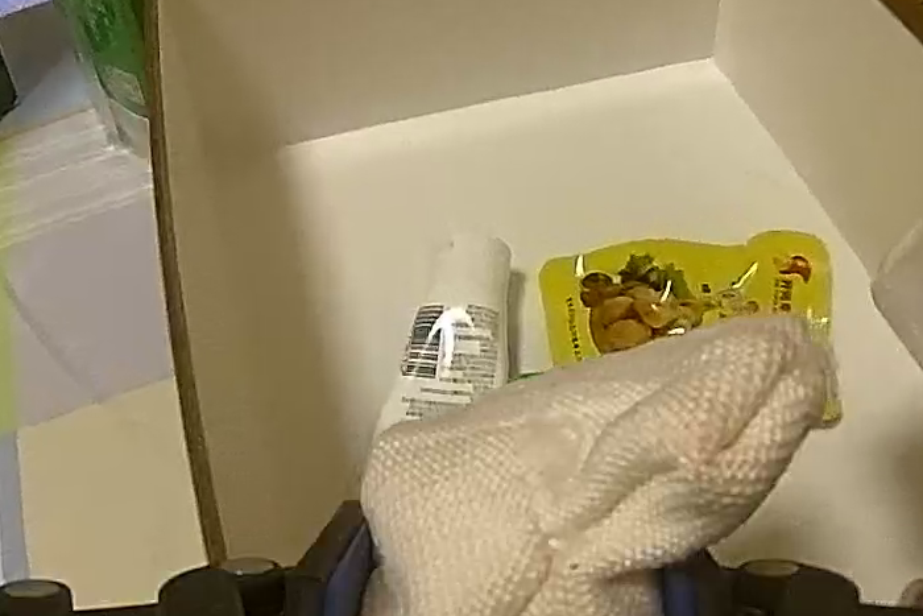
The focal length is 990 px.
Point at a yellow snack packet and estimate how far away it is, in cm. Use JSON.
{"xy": [671, 289], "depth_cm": 35.1}
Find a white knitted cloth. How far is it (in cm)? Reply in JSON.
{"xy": [579, 493], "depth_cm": 11.5}
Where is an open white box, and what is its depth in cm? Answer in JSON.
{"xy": [434, 45], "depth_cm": 40.3}
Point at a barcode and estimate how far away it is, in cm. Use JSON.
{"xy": [422, 326], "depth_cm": 33.4}
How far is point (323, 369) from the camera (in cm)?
34.8
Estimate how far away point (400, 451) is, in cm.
12.9
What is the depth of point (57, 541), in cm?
30.3
